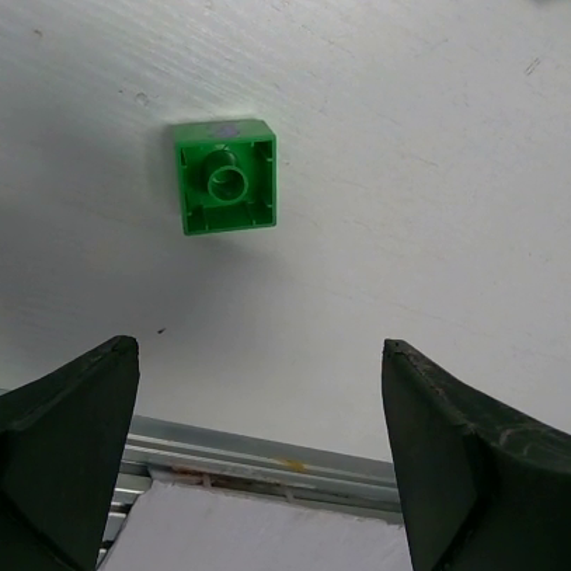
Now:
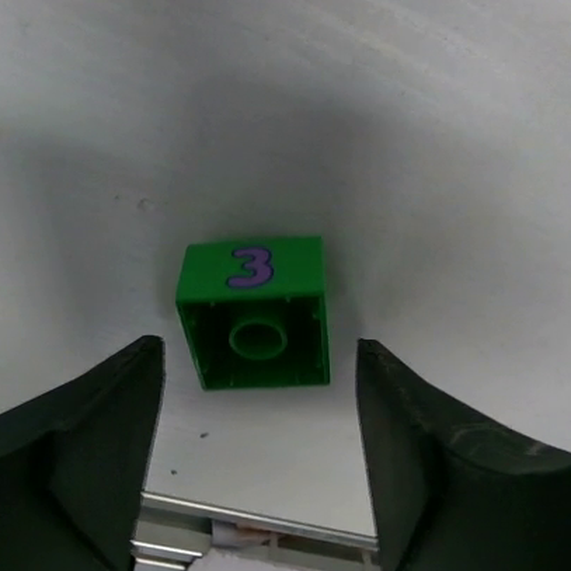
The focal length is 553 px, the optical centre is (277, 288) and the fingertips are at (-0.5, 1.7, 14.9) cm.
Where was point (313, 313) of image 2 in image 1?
[267, 158]
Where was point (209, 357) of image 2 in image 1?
[190, 206]
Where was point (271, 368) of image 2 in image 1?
[235, 211]
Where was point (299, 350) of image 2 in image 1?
[256, 193]
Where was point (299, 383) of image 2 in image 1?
[255, 225]
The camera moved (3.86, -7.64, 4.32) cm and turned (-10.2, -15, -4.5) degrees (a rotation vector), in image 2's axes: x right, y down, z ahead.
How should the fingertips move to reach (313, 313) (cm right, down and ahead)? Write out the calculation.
In image 1: (267, 158)
Lens distortion: small
Corrected for the turn = (267, 158) rotated by (10.2, 15, 4.5) degrees = (434, 47)
Disparity in y = 47 − 313 = -266 px
Pixels from centre = 47 − 288 = -241 px
Depth = (focal length × move down − pixels from centre × move ahead) ÷ disparity = (553 × (-7.64) − (-241) × 4.32) ÷ (-266) = (-4224.92 − (-1041.12)) ÷ (-266) = -3183.8 ÷ (-266) = 12.0 cm
Right of the camera = (x − centre x) × depth ÷ focal length = (313 − 277) × 12.0 ÷ 553 = 0.8 cm
Down from the camera = (y − centre y) × depth ÷ focal length = (313 − 288) × 12.0 ÷ 553 = 0.5 cm
Offset = (right, down, depth) − fingertips = (0.8, 0.5, 12.0) − (-0.5, 1.7, 14.9) = (1.3, -1.2, -2.9) cm
If I closed now, would that point be between the fingertips? no
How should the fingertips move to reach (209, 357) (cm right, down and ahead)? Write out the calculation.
In image 1: (190, 206)
Lens distortion: small
Corrected for the turn = (190, 206) rotated by (10.2, 15, 4.5) degrees = (346, 101)
Disparity in y = 101 − 357 = -256 px
Pixels from centre = 101 − 288 = -187 px
Depth = (focal length × move down − pixels from centre × move ahead) ÷ disparity = (553 × (-7.64) − (-187) × 4.32) ÷ (-256) = (-4224.92 − (-807.84)) ÷ (-256) = -3417.08 ÷ (-256) = 13.3 cm
Right of the camera = (x − centre x) × depth ÷ focal length = (209 − 277) × 13.3 ÷ 553 = -1.6 cm
Down from the camera = (y − centre y) × depth ÷ focal length = (357 − 288) × 13.3 ÷ 553 = 1.7 cm
Offset = (right, down, depth) − fingertips = (-1.6, 1.7, 13.3) − (-0.5, 1.7, 14.9) = (-1.1, 0.0, -1.6) cm
If I closed now, would that point be between the fingertips? maybe
